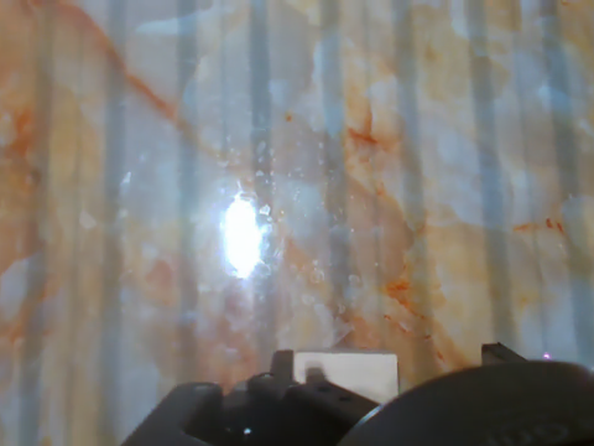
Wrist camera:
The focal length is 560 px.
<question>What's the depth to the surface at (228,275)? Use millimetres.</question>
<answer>The surface at (228,275) sits about 330 millimetres away.</answer>
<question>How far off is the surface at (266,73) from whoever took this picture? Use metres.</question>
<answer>Estimated at 0.350 metres.</answer>
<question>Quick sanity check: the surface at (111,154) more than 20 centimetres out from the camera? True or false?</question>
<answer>True.</answer>
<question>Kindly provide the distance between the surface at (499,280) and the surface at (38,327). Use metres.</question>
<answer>It's about 0.270 metres.</answer>
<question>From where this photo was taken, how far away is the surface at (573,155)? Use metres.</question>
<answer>The camera is 0.336 metres from the surface at (573,155).</answer>
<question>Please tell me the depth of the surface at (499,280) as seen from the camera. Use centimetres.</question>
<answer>I'd estimate 32.5 centimetres.</answer>
